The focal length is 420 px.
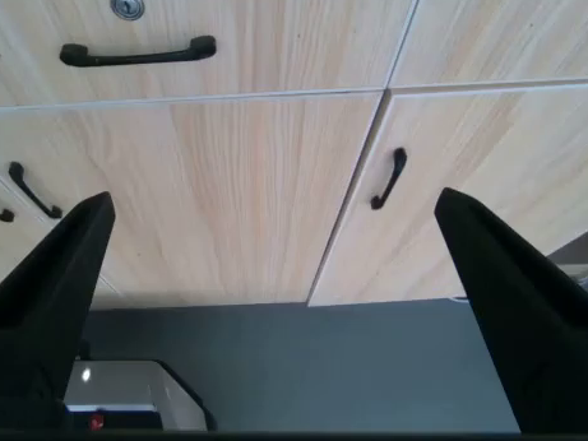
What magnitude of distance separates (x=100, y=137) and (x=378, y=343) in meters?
0.931

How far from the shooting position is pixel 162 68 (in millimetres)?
376

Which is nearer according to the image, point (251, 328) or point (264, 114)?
point (264, 114)

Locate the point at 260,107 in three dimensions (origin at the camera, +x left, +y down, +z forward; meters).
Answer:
(0.037, -0.122, 0.452)

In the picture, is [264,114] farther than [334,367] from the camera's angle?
No

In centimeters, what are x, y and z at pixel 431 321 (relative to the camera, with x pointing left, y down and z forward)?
(-37.4, 27.8, 119.8)

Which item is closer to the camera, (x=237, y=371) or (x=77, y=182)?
(x=77, y=182)

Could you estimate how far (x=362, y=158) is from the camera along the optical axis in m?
0.572

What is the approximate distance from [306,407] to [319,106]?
2.743 ft

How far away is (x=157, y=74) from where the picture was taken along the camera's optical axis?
0.383m

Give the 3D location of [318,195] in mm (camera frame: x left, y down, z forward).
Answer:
(-36, -39, 656)

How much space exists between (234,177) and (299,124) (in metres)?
0.136

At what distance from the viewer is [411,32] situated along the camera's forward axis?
0.394 m

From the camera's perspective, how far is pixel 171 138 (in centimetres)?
47.6

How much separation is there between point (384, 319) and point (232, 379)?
17.45 inches

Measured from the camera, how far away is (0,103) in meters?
0.382

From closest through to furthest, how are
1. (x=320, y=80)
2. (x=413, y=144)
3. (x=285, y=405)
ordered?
(x=320, y=80) → (x=413, y=144) → (x=285, y=405)

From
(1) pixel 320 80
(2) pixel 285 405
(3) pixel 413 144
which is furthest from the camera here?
(2) pixel 285 405

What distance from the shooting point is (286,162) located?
563 millimetres

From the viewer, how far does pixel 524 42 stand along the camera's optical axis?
1.413 feet

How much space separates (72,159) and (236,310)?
2.448 feet

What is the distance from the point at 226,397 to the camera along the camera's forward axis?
1.045 meters

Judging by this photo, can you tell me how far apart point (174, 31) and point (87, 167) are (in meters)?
0.247
